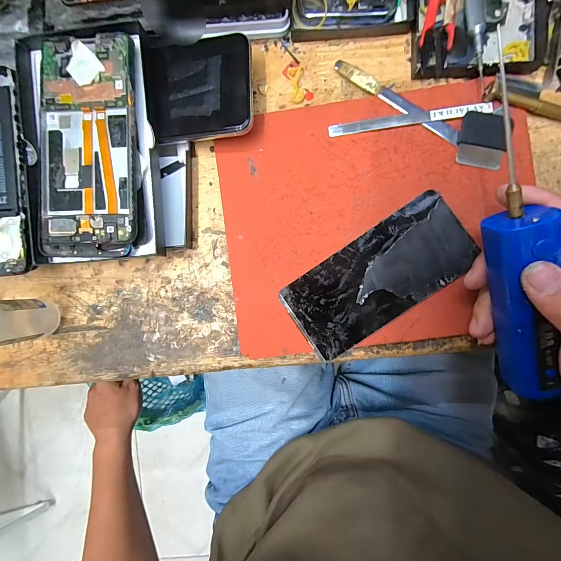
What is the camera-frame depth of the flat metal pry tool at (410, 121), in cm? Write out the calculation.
Edge pixels: (327, 132), (492, 107)
True span across the line of sight ~ 13.6 cm
Span in the image = sqrt((492 - 327)**2 + (132 - 107)**2) = 167 px
Focal length ~ 300 px
Distance from the camera = focal length * true span / span in the image = 300 * 13.6 / 167 = 24.4 cm
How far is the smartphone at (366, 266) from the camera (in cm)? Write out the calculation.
Edge pixels: (300, 330), (459, 221)
True span across the line of sight ~ 15.7 cm
Span in the image = sqrt((459 - 300)**2 + (330 - 221)**2) = 193 px
Distance from the camera = focal length * true span / span in the image = 300 * 15.7 / 193 = 24.4 cm
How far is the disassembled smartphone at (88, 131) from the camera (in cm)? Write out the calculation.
Edge pixels: (78, 39), (76, 255)
True span across the line of sight ~ 16.3 cm
Span in the image = sqrt((78 - 76)**2 + (255 - 39)**2) = 216 px
Distance from the camera = focal length * true span / span in the image = 300 * 16.3 / 216 = 22.6 cm
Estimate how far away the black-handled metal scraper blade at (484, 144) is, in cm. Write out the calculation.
Edge pixels: (481, 112), (481, 168)
True span across the line of sight ~ 4.5 cm
Span in the image = 168 - 112 = 56 px
Distance from the camera = focal length * true span / span in the image = 300 * 4.5 / 56 = 24.1 cm
